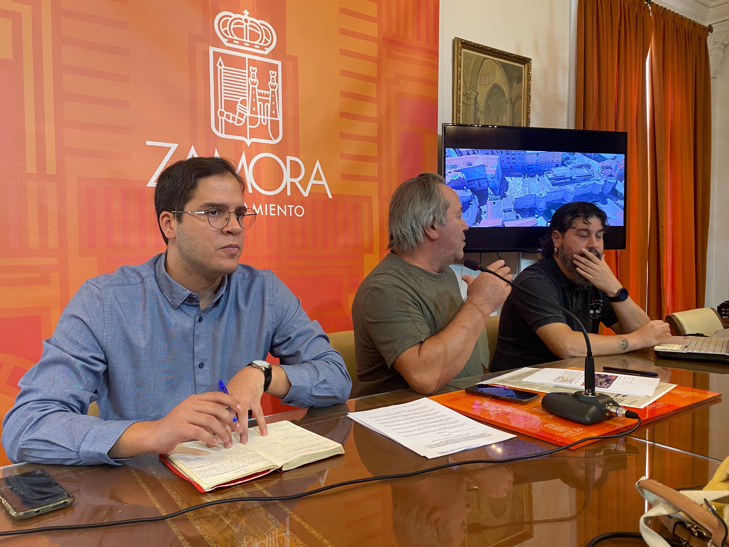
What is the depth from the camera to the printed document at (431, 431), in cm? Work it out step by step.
Edges: (347, 415), (514, 436)
Real size across the view ≈ 33.5 cm
Size in pixels = √((514 − 347)² + (436 − 415)²) = 168 px
Focal length ≈ 520 px
Distance from the camera = focal length × real size / size in pixels = 520 × 33.5 / 168 = 103.7 cm
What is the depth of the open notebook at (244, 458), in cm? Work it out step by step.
Edges: (175, 472), (327, 438)
Real size across the view ≈ 26.3 cm
Size in pixels = √((327 − 175)² + (472 − 438)²) = 156 px
Distance from the camera = focal length × real size / size in pixels = 520 × 26.3 / 156 = 87.7 cm
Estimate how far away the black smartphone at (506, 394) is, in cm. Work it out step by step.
Edges: (469, 386), (535, 399)
Real size across the view ≈ 15.9 cm
Size in pixels = √((535 − 469)² + (399 − 386)²) = 67 px
Distance from the camera = focal length × real size / size in pixels = 520 × 15.9 / 67 = 123.4 cm
